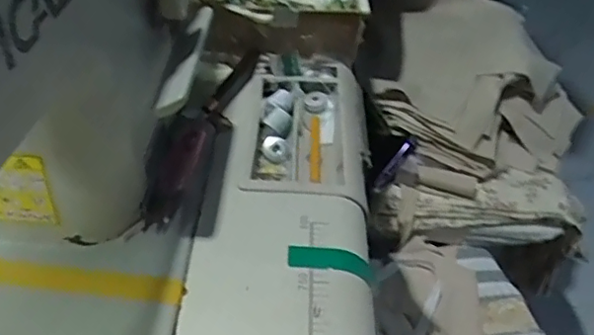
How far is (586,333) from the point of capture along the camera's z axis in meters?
1.17

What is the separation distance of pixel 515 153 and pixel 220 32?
1.880 feet

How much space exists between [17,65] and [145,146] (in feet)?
0.52

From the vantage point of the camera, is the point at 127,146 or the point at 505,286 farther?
the point at 505,286

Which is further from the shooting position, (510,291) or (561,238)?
(561,238)

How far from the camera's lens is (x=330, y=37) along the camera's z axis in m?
0.52

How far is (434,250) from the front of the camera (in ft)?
2.59

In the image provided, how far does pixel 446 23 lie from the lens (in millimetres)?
988

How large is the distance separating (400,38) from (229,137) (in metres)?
0.66

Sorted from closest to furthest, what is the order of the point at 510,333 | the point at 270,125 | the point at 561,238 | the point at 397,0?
the point at 270,125
the point at 510,333
the point at 561,238
the point at 397,0

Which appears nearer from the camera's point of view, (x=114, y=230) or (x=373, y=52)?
(x=114, y=230)

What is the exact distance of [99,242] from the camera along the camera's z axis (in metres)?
0.37

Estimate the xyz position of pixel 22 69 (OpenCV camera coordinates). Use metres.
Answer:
(-0.101, -0.036, 0.217)

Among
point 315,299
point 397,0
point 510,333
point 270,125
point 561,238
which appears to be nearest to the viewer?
point 315,299

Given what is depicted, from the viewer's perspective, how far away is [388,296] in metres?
0.72

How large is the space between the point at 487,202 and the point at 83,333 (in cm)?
66.0

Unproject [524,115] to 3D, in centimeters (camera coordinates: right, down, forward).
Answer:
(35.8, -8.2, 92.3)

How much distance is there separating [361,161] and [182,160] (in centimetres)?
14.2

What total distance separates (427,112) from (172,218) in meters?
0.59

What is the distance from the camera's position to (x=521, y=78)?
2.962ft

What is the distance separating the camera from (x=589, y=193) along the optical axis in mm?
1439

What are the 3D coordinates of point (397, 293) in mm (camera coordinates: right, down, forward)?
(124, 156, 723)

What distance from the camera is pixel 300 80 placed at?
0.52 meters
